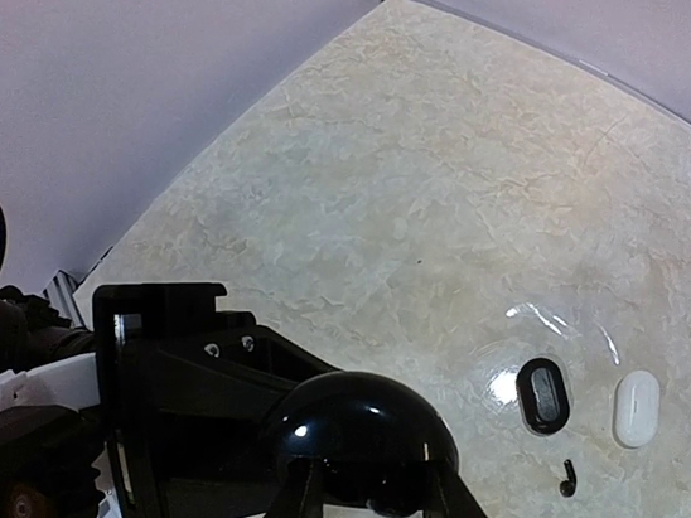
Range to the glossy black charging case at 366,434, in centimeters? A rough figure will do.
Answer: The depth is 9 cm.
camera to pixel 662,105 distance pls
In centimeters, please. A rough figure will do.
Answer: 42 cm.
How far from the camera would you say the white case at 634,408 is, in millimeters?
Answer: Estimated at 289 mm.
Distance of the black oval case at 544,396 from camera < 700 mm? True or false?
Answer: true
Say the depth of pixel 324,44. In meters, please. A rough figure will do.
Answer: Estimated at 0.68 m.
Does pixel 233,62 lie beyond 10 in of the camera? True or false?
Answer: true
